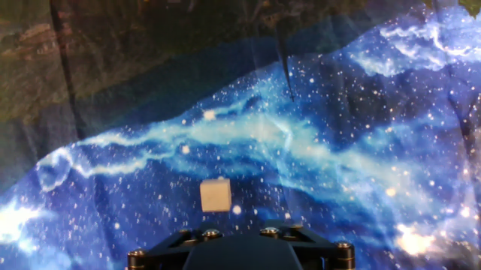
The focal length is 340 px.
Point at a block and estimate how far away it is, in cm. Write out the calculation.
Pixel: (216, 198)
Edges: (214, 179), (216, 211)
Size in the image = √((216 - 214)² + (211 - 179)²) = 32 px
Actual size ≈ 3.6 cm
Depth = focal length · actual size / size in the image = 340 · 3.6 / 32 = 38.2 cm
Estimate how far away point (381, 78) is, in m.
0.376
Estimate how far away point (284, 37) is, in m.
0.378
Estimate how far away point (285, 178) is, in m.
0.386
